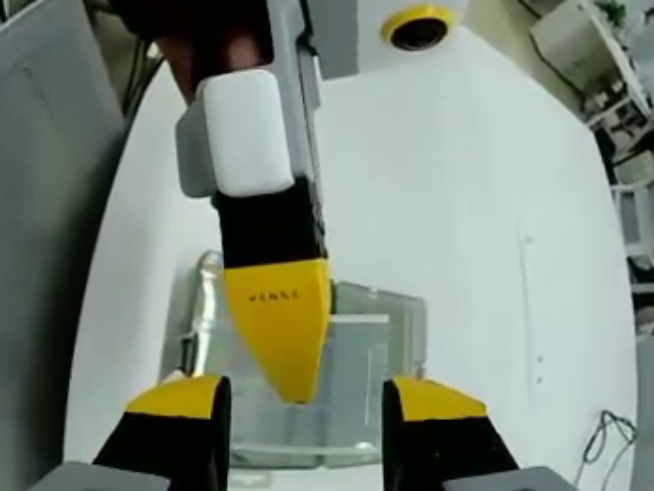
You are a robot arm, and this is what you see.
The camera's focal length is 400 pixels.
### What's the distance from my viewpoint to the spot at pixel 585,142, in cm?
96.2cm

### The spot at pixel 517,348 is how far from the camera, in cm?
51.3cm

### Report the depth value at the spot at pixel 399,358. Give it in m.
0.377m

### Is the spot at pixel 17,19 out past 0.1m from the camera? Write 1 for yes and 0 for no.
1

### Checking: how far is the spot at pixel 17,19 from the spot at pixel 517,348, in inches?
25.4in

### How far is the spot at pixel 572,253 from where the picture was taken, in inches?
27.2in

